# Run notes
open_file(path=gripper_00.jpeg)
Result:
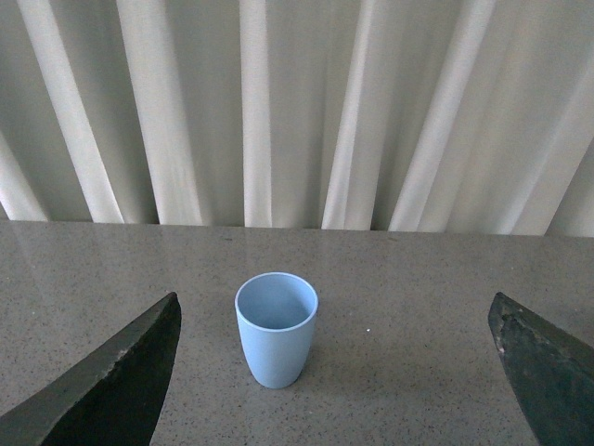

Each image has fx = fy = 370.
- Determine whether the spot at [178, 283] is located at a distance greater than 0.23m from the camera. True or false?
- true
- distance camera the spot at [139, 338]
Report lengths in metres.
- around 0.079m
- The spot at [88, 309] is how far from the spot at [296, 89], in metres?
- around 0.406m
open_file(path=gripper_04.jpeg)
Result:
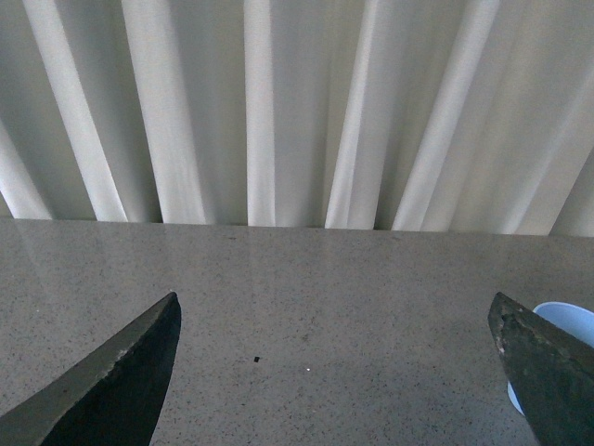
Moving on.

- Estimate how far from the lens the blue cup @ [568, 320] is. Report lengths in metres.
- around 0.348m
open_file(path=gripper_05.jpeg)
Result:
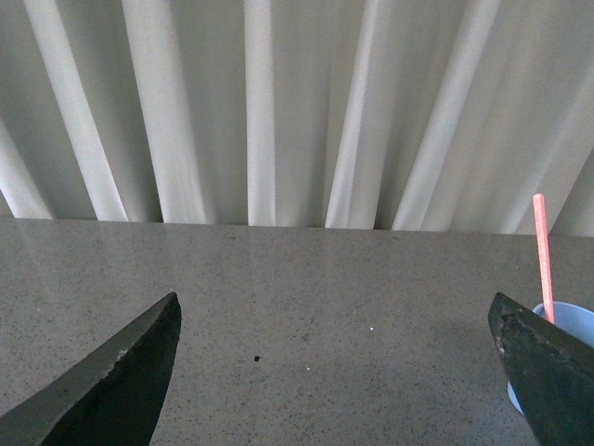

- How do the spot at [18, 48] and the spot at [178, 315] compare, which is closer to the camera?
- the spot at [178, 315]
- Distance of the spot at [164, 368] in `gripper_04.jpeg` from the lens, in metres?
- around 0.089m
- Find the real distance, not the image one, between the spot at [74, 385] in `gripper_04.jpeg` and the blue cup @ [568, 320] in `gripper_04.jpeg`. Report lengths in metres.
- around 0.414m
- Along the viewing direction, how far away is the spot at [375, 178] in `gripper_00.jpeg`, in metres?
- around 0.592m
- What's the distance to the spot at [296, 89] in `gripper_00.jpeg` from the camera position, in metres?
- around 0.521m
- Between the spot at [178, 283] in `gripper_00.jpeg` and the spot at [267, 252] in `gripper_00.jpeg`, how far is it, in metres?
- around 0.144m
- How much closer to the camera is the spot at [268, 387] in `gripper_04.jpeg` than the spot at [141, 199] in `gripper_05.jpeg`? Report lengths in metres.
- 0.266m
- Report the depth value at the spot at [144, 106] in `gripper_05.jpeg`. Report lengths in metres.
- around 0.530m
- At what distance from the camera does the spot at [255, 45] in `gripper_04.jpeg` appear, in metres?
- around 0.466m
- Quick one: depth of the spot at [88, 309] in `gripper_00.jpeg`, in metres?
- around 0.477m
